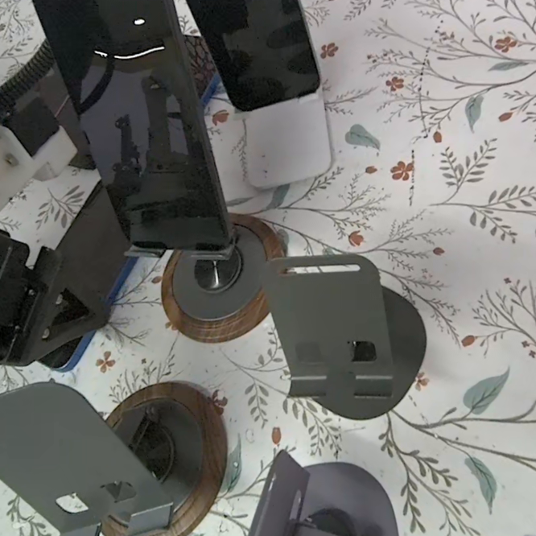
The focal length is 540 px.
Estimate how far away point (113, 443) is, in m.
0.254
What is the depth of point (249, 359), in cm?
35.8
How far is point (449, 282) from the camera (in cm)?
35.0
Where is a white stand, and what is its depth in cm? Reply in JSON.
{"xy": [289, 138], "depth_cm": 42.5}
